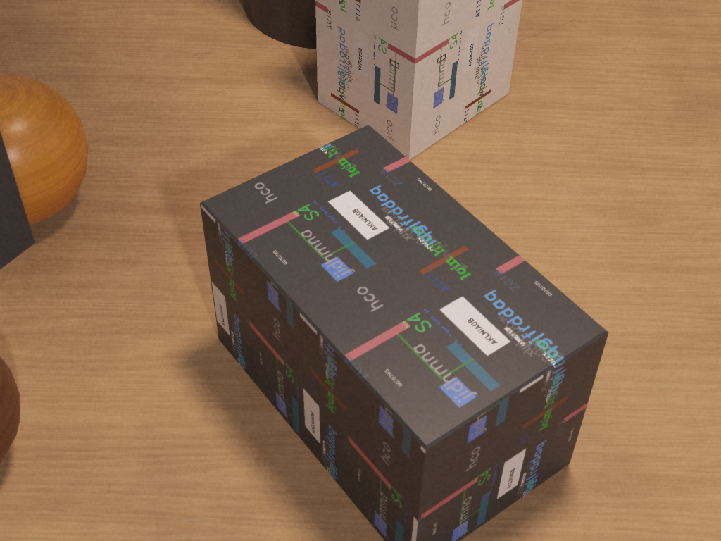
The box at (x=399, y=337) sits thirty centimetres from the camera.
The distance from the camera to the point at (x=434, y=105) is forty-six centimetres.
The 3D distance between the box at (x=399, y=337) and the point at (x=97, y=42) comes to thirty centimetres.
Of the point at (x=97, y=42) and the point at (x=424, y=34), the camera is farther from the point at (x=97, y=42).
